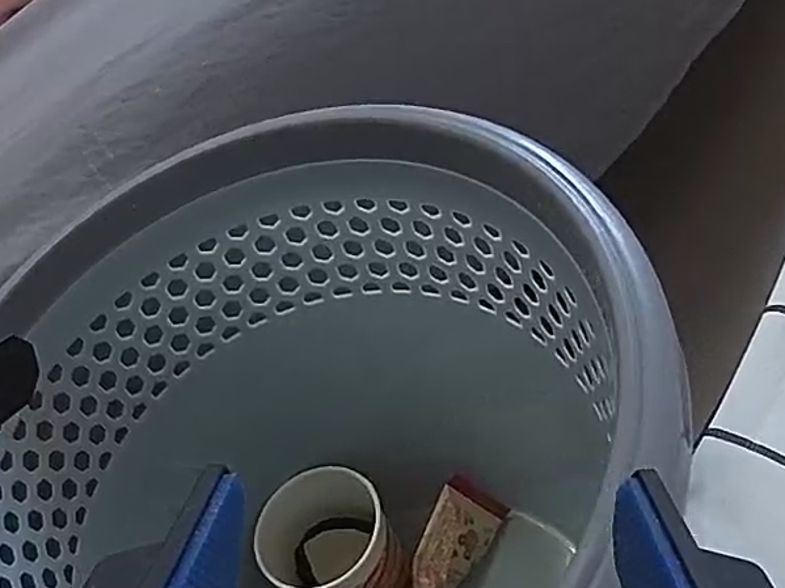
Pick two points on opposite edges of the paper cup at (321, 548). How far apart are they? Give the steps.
Physical span: about 7.2 cm
Opposite edges: (263, 574), (386, 520)
Span in the image = sqrt((386 - 263)^2 + (574 - 520)^2) = 134 px
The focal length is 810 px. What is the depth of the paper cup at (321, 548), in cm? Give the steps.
Depth = focal length * physical span / span in the image = 810 * 7.2 / 134 = 43.5 cm
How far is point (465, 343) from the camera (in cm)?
34.8
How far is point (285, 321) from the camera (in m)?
0.364
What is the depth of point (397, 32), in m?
0.424
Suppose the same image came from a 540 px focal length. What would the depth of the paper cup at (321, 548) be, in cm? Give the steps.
Depth = focal length * physical span / span in the image = 540 * 7.2 / 134 = 29.0 cm
